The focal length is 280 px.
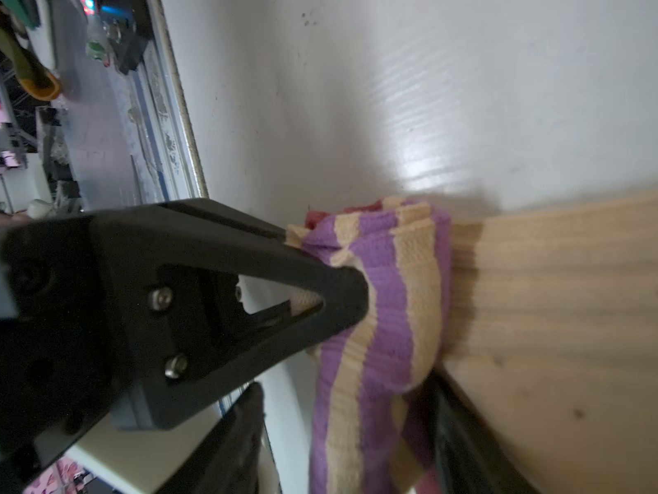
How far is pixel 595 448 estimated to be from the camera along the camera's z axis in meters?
0.06

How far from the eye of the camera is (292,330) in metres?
0.09

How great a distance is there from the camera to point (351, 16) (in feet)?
0.30

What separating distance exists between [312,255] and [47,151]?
0.82m

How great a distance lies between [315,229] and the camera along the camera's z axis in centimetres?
9.4

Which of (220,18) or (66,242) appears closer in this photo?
(66,242)

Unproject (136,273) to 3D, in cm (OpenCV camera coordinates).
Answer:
(-5.4, 0.7, 8.2)

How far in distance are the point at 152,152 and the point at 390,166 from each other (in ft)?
0.75

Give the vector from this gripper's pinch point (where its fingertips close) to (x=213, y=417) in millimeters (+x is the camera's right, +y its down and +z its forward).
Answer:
(-62, 31, 48)

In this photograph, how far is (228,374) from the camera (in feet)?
0.30

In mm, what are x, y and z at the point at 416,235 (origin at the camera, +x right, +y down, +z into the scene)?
(23, -3, 71)

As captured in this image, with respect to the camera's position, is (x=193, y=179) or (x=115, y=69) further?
(x=115, y=69)

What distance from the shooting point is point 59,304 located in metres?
0.07

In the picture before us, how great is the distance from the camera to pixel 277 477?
219 mm

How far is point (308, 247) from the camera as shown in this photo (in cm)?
9.6

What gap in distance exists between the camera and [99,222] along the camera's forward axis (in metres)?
0.08

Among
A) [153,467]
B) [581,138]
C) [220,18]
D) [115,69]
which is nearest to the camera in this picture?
[581,138]

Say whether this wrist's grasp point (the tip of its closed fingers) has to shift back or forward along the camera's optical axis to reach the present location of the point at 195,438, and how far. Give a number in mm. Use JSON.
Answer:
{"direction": "forward", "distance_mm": 34}

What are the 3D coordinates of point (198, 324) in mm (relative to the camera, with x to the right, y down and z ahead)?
(-46, 25, 101)

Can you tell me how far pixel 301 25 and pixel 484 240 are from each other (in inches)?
3.99

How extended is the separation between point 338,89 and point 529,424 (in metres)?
0.12

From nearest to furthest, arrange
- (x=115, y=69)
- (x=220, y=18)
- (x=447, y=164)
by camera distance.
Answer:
(x=447, y=164) < (x=220, y=18) < (x=115, y=69)

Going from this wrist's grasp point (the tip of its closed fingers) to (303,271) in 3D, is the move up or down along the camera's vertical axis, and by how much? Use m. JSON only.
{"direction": "up", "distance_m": 0.041}

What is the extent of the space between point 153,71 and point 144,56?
1.8 centimetres

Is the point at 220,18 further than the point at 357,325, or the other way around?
the point at 220,18

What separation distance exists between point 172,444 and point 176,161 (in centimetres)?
17.4

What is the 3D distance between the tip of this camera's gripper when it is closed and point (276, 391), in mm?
108
